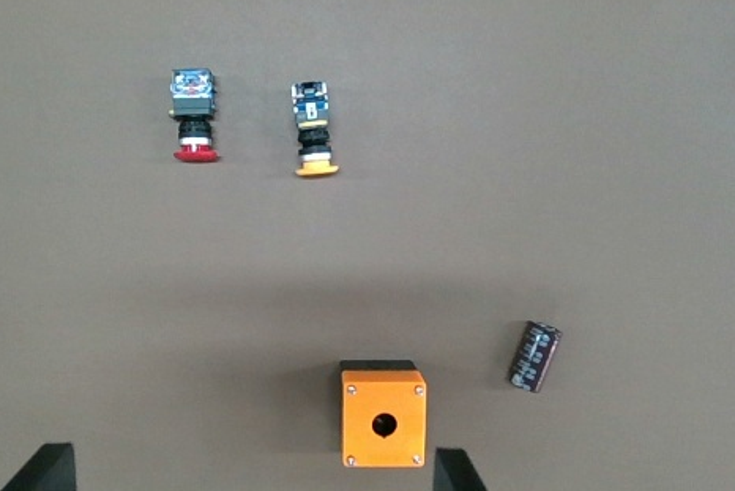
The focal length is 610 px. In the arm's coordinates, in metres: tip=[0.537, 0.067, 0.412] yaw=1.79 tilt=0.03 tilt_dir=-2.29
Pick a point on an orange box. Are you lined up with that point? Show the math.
Orange box: pixel (382, 389)
Spot straight below the gripper: (294, 265)
Error right in the image ~ 0.078 m
Error up in the image ~ -0.101 m
Image right, in the arm's axes = (cos(yaw), sin(yaw)) = (cos(1.79), sin(1.79)) = (-0.217, 0.976)
Image up, in the arm's axes = (-sin(yaw), cos(yaw)) = (-0.976, -0.217)
Move = error right * image right + error up * image up = 0.078 * (-0.217, 0.976) + (-0.101) * (-0.976, -0.217) = (0.082, 0.098) m
New position = tip + move = (0.537, 0.067) + (0.082, 0.098) = (0.619, 0.165) m
Distance to move = sqrt(0.082**2 + 0.098**2) = 0.128 m
Lined up (within 0.02 m)? 0.128 >= 0.02, so no
